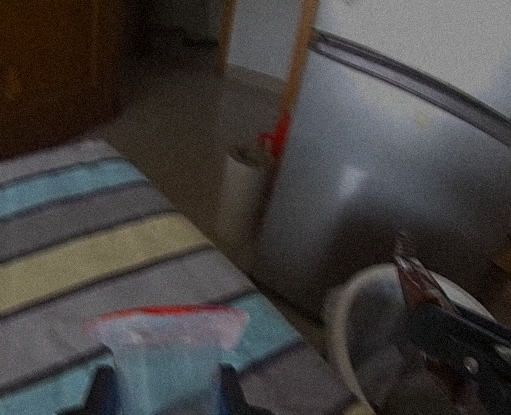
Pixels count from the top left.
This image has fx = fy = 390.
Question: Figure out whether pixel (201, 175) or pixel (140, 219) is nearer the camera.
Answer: pixel (140, 219)

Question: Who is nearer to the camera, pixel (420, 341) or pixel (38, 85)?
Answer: pixel (420, 341)

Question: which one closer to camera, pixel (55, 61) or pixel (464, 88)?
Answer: pixel (464, 88)

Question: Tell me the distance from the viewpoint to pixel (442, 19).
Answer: 54.9 cm

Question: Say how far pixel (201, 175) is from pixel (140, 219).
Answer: 111.3 cm

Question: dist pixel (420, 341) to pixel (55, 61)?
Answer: 142.2 cm

